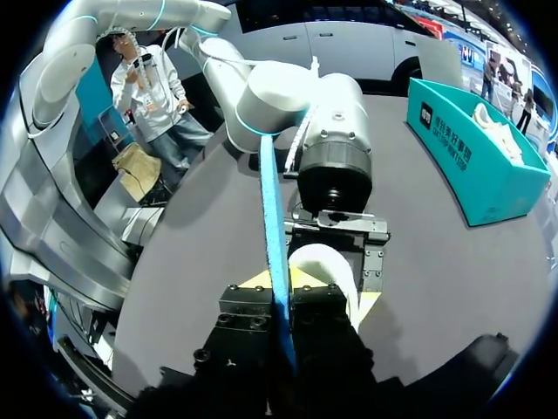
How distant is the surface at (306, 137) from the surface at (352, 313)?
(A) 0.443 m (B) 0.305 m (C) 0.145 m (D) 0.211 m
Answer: D
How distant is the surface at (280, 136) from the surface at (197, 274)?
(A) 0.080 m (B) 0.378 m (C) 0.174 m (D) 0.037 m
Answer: B
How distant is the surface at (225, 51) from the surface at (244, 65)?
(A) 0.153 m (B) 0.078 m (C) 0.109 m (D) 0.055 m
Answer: B
